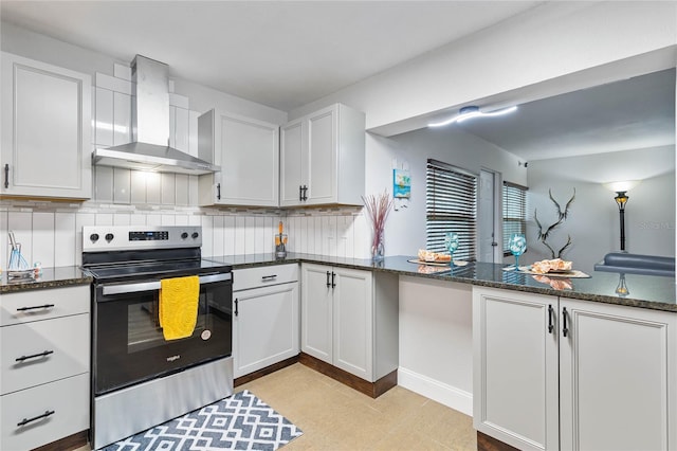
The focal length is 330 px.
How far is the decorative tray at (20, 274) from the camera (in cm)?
184.4
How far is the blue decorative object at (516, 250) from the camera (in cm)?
208.2
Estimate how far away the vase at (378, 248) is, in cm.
286.3
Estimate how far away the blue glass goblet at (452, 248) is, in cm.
240.0
